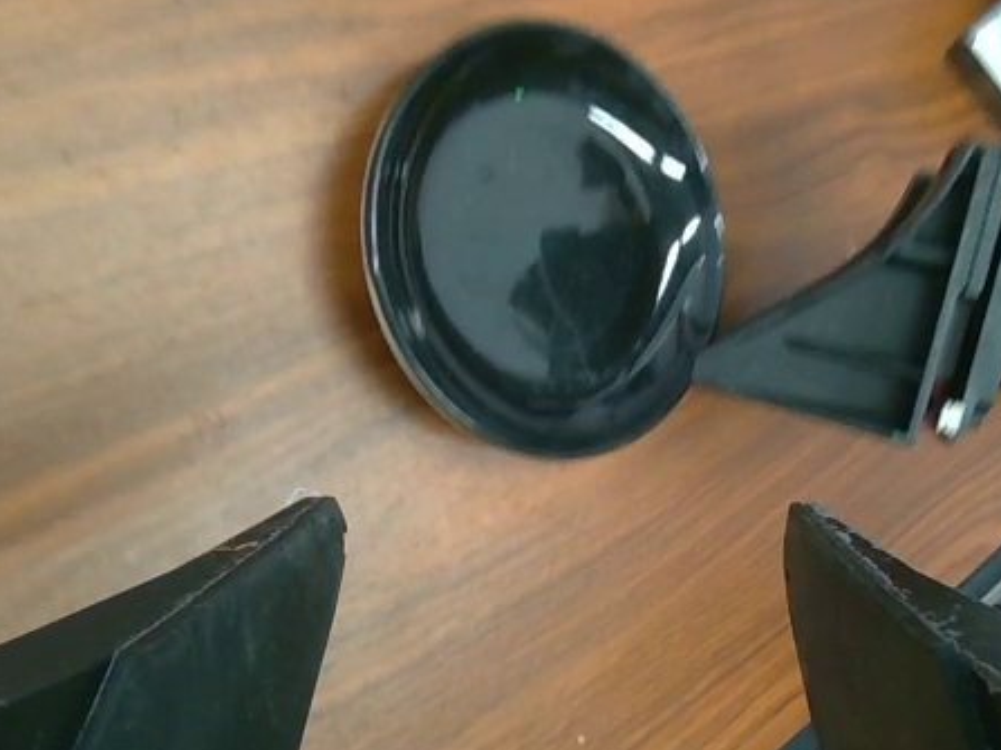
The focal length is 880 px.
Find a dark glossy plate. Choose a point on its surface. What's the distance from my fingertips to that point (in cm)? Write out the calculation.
Where the fingertips would meet: at (561, 523), depth ~ 14.8 cm
Dark glossy plate: at (543, 227), depth ~ 30.8 cm
Ahead = object depth - fingertip depth = 30.8 - 14.8 = 16.0 cm
Right of the fingertips ~ -1.6 cm
Down from the fingertips ~ -7.8 cm
Distance = sqrt(ahead**2 + right**2 + down**2) = sqrt(16.0**2 + (-1.6)**2 + (-7.8)**2) = 17.9 cm
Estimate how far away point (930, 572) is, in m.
0.479
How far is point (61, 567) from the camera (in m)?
0.230
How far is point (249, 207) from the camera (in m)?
0.259
